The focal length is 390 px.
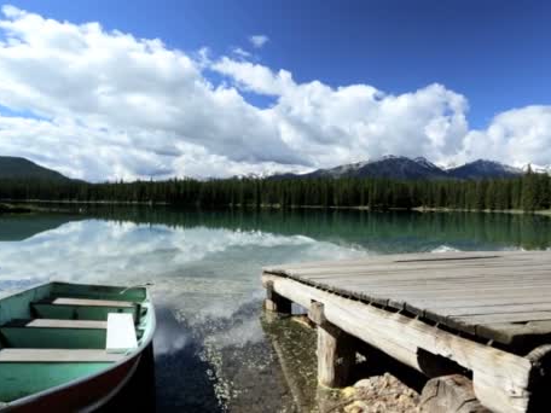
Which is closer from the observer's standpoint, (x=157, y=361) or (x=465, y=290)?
(x=465, y=290)

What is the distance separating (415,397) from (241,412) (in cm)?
253

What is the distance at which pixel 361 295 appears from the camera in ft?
17.2

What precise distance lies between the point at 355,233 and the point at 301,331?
93.9 ft

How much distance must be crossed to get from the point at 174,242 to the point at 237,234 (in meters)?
6.60

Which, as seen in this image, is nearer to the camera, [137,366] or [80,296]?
[137,366]

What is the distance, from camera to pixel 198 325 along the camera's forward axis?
9973 millimetres

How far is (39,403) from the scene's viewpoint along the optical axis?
3752 mm

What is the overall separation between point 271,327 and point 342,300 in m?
4.30

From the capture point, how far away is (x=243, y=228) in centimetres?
4189

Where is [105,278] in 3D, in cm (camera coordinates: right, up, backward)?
(-699, -298, -1646)

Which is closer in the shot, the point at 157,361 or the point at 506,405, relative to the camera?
the point at 506,405

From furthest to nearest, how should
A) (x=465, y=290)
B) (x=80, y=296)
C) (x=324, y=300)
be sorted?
(x=80, y=296)
(x=324, y=300)
(x=465, y=290)

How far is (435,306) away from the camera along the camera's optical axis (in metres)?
3.89

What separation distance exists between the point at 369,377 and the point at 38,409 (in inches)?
182

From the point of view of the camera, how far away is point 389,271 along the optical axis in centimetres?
727

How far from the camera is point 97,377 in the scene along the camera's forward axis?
4.43 meters

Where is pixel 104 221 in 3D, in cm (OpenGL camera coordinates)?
(-2264, -202, -5293)

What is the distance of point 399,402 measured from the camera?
5231mm

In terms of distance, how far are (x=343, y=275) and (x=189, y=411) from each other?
345 centimetres

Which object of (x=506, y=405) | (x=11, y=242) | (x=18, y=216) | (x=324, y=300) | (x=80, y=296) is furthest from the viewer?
(x=18, y=216)

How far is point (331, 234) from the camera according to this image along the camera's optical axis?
3501cm

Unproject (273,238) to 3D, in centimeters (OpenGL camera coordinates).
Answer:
(-9, -261, -3131)
